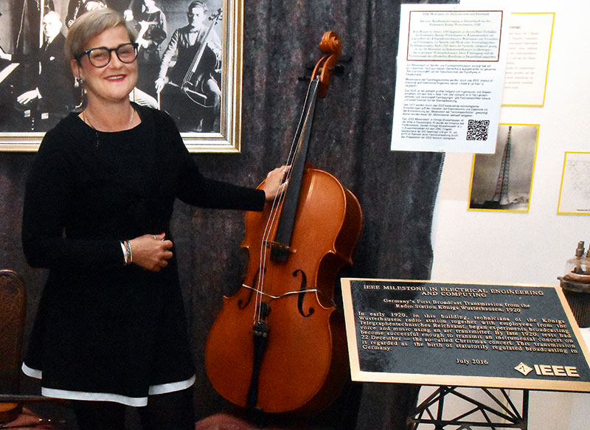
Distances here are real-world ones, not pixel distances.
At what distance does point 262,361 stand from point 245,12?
1.30 m

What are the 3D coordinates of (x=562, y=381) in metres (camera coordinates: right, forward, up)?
(0.66, 1.24, -0.41)

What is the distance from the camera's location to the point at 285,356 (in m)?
1.60

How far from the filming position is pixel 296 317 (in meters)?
1.61

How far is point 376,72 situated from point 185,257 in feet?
3.50

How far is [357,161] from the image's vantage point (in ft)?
6.51

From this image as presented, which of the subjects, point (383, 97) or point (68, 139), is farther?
point (383, 97)

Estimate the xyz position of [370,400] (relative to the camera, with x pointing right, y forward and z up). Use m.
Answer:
(0.30, 1.98, -0.73)

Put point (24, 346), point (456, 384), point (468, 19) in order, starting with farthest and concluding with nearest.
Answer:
point (24, 346) > point (468, 19) > point (456, 384)

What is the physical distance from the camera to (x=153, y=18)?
1964 millimetres

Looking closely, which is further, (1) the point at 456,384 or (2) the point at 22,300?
(2) the point at 22,300

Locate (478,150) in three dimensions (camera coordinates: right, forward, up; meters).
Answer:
(0.68, 1.85, 0.24)

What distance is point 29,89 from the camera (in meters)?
2.03

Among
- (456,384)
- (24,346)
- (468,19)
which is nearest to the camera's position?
(456,384)

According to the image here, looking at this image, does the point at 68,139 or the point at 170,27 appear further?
the point at 170,27

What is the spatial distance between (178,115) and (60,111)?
19.2 inches

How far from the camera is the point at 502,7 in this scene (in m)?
1.78

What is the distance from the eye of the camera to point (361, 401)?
6.53 ft

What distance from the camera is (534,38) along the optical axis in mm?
1812

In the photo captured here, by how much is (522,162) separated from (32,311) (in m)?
2.11

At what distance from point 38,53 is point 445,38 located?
158 cm

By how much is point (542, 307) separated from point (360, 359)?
566 mm

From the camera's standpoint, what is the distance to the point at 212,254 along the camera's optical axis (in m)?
2.10
